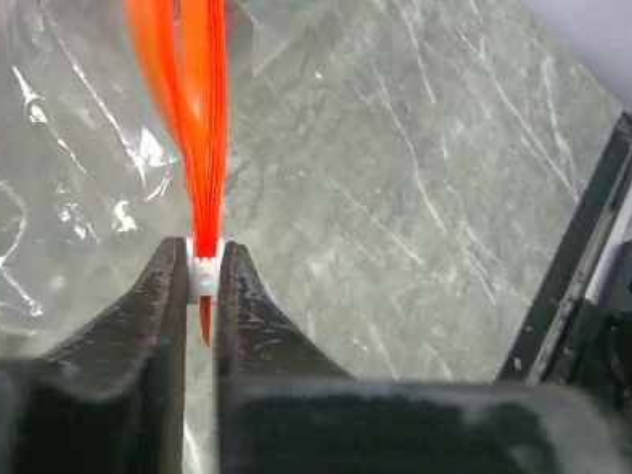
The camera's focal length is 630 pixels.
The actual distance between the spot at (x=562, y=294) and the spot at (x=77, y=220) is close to 0.344 m.
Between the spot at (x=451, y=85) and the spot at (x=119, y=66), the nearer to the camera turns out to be the spot at (x=119, y=66).
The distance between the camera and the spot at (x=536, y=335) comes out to 0.447 m.
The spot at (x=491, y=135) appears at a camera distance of 0.491 m.
